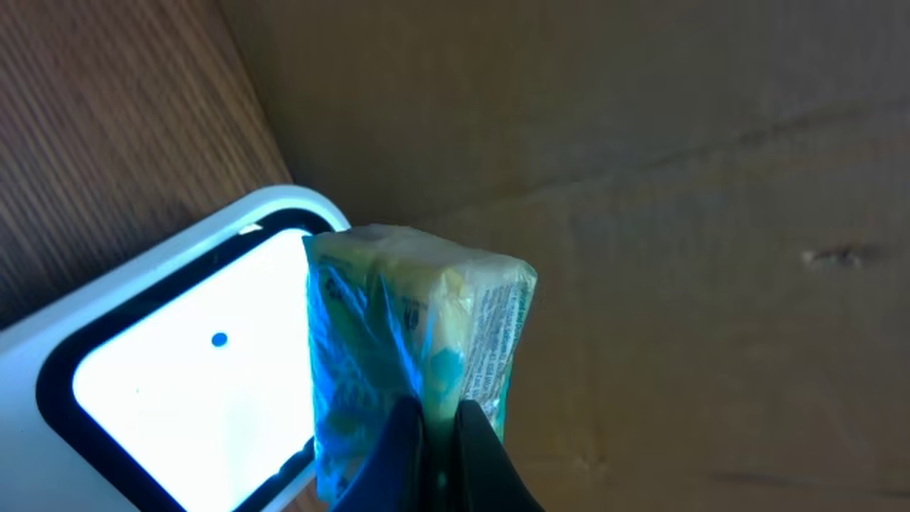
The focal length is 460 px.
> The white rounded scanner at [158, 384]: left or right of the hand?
left
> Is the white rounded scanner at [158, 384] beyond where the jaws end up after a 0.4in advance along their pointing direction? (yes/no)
yes
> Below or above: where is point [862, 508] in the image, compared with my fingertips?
below
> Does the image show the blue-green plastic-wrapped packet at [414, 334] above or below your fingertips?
above
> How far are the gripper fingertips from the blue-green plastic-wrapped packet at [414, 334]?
2.3cm
